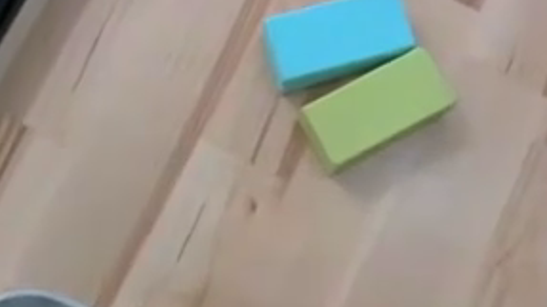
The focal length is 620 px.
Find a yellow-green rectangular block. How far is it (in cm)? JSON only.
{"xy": [401, 96], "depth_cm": 26.3}
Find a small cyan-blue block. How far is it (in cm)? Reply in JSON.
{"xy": [332, 39], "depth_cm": 26.4}
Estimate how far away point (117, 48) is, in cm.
27.2
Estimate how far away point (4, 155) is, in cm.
26.4
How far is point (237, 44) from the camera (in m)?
0.276
